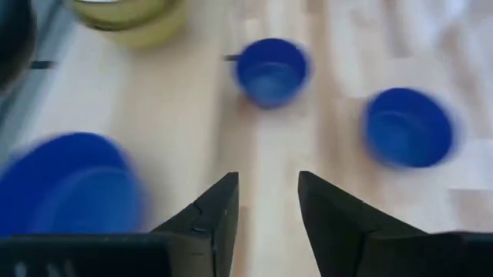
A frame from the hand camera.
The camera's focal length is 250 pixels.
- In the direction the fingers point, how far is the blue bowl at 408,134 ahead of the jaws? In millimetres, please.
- 246 millimeters
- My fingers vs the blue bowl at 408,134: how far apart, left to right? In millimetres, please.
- 222 millimeters right
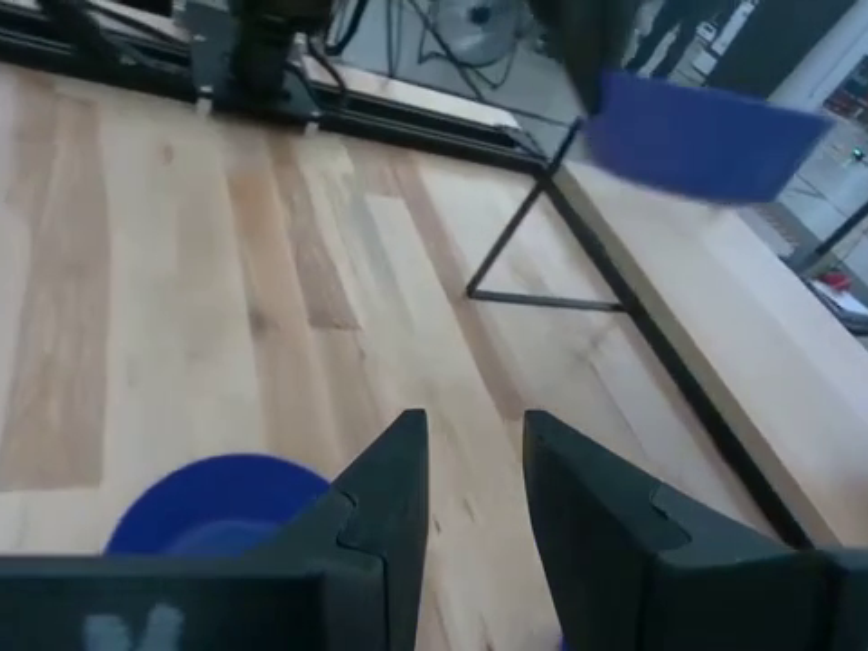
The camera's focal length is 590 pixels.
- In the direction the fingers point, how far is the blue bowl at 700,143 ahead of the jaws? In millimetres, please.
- 177 millimeters
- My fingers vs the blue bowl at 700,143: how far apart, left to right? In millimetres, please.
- 114 millimeters right
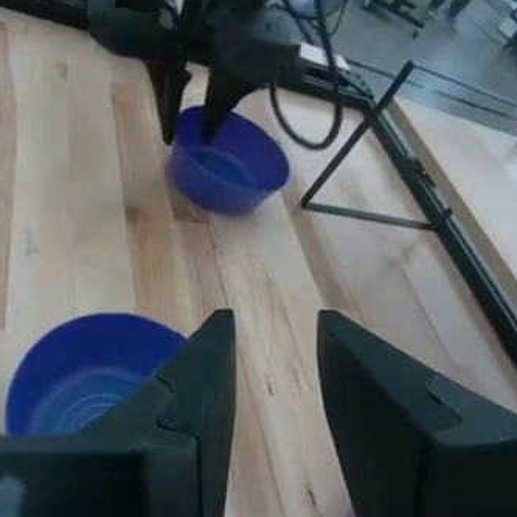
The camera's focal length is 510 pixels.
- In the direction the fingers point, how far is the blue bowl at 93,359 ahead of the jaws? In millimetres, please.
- 162 millimeters
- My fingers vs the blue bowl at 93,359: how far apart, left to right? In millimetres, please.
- 92 millimeters left
